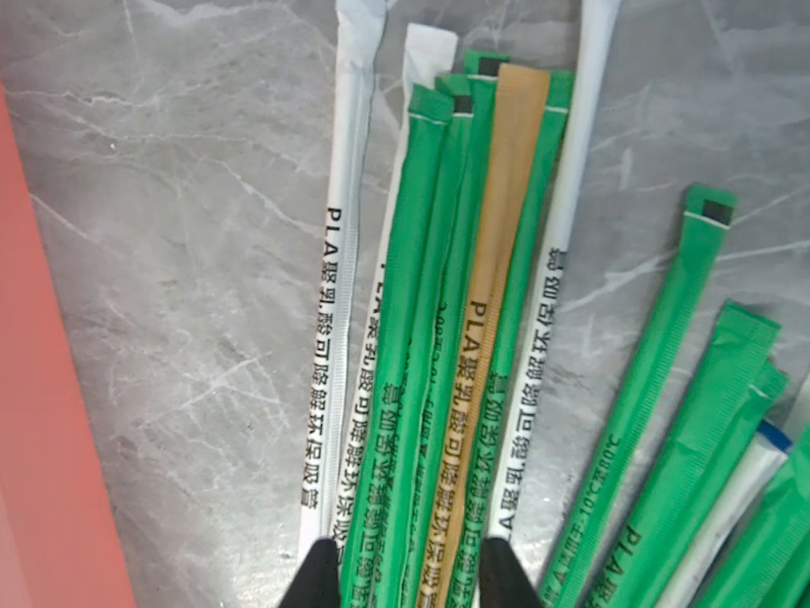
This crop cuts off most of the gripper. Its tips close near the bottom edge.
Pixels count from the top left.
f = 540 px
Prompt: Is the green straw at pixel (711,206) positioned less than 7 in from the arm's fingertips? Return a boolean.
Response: true

